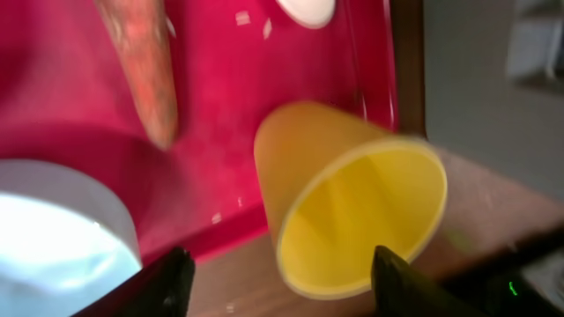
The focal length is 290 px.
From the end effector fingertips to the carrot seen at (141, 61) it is 97 millimeters.
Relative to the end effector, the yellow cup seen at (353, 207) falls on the right.
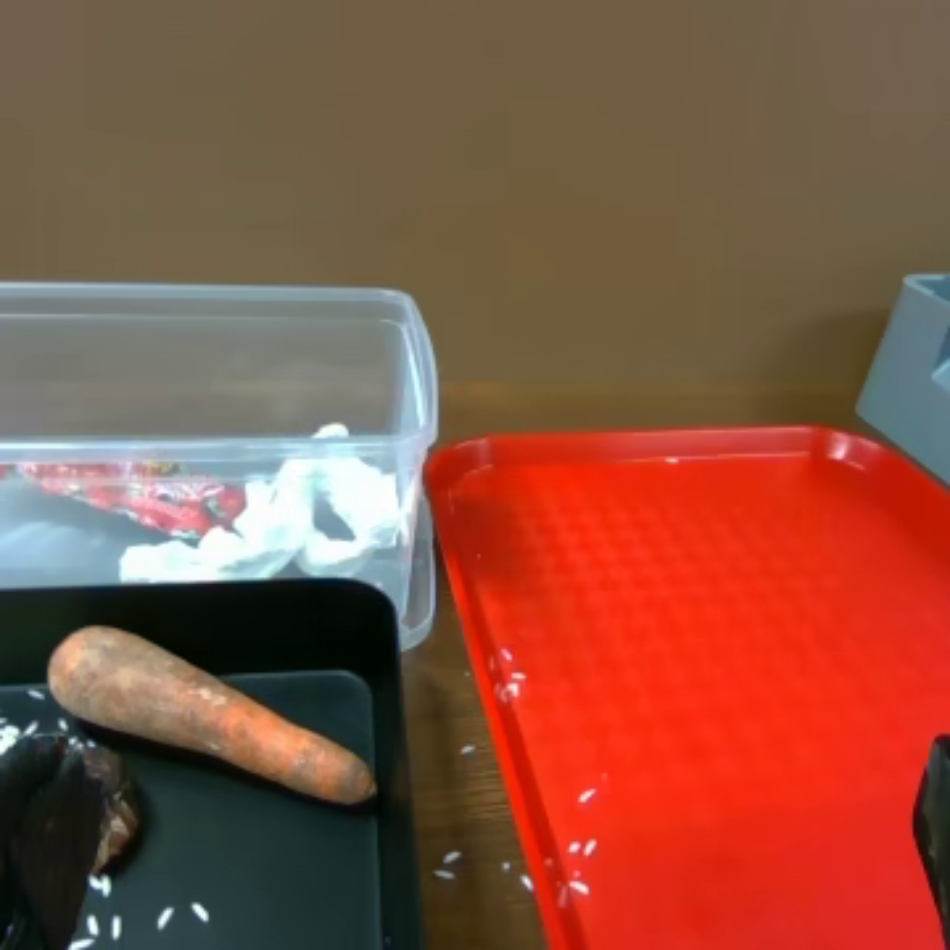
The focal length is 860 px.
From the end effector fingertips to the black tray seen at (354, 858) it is 211 millimeters.
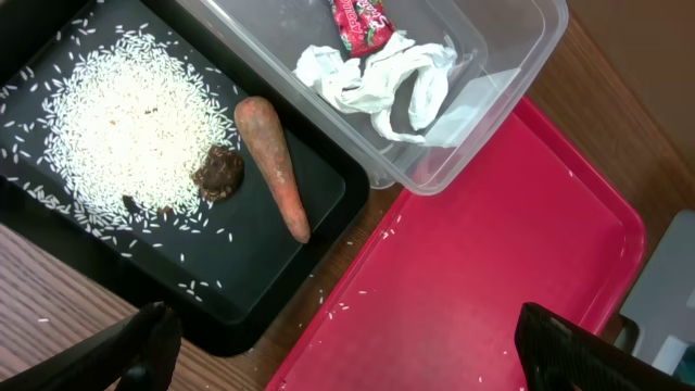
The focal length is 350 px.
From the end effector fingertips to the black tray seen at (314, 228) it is 228 millimeters.
